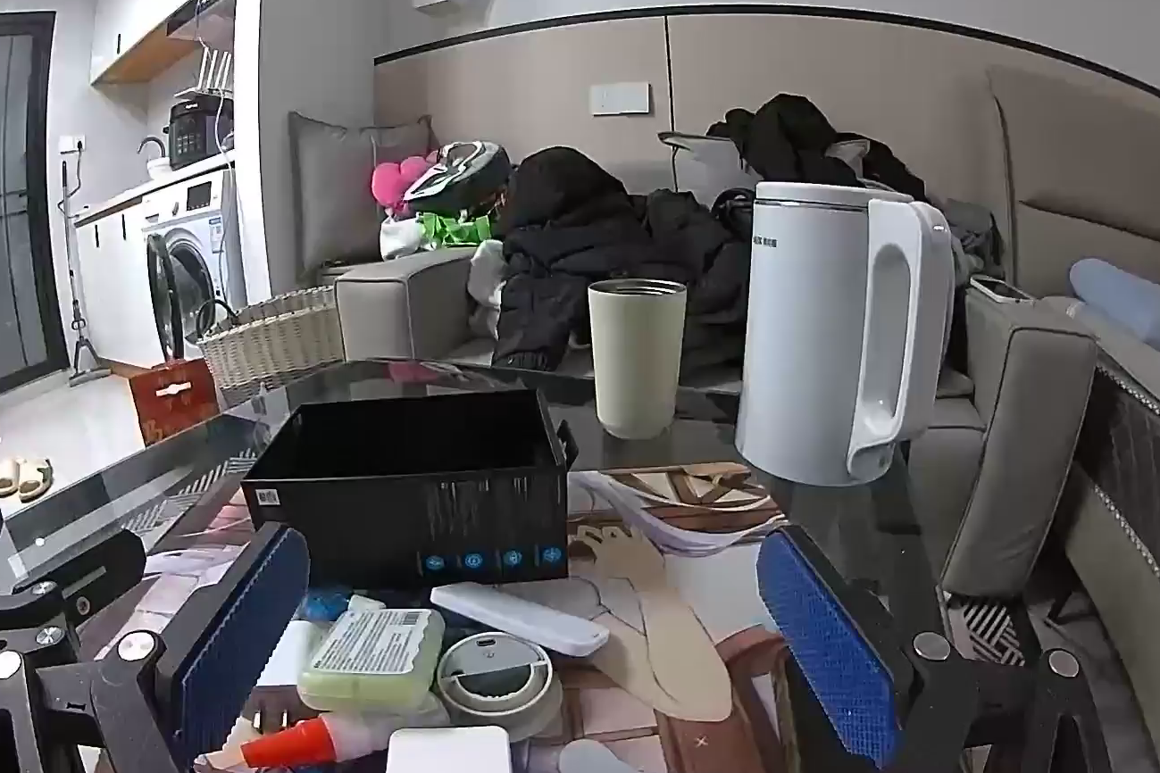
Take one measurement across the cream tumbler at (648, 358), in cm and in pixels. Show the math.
True span: about 7.4 cm
Endpoints: (593, 358), (680, 358)
Span in pixels = 680 - 593 = 87 px
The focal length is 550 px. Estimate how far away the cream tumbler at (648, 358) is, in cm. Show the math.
Depth = focal length * true span / span in pixels = 550 * 7.4 / 87 = 46.8 cm
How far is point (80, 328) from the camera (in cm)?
226.9
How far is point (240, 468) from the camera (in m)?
0.444
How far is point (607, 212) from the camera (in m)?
1.193
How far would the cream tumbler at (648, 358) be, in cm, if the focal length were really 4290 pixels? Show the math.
Depth = focal length * true span / span in pixels = 4290 * 7.4 / 87 = 364.9 cm
